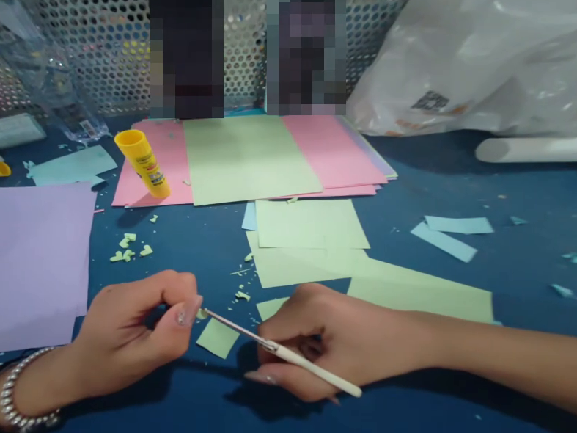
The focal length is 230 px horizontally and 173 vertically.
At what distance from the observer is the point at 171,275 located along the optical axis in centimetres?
10.8

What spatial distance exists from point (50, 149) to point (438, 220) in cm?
50.4

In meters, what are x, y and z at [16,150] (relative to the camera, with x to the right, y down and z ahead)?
(-0.386, -0.134, 0.236)

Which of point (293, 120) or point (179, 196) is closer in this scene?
point (179, 196)

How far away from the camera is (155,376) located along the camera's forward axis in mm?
138

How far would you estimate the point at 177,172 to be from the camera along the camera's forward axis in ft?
0.870

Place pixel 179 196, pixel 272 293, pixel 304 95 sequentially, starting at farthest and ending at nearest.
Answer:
1. pixel 304 95
2. pixel 179 196
3. pixel 272 293

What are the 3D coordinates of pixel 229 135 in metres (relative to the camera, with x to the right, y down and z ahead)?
(-0.084, -0.153, 0.328)

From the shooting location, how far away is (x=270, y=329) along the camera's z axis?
138mm

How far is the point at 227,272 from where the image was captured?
205mm

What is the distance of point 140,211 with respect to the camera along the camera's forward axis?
224 millimetres

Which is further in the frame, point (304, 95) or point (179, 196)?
point (304, 95)

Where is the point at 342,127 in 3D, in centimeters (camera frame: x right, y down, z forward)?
(6.6, -16.5, 37.8)

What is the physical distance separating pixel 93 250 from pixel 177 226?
0.301 feet

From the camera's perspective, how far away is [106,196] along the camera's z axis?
0.224m

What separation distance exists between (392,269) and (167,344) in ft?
0.700

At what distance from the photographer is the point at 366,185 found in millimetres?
309

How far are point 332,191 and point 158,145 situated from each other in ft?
0.804

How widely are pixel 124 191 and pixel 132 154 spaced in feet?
0.320

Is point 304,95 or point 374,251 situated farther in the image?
point 304,95

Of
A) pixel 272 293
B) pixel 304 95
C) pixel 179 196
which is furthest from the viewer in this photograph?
pixel 304 95

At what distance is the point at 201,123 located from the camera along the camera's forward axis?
13.22 inches

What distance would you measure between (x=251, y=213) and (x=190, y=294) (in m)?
0.159
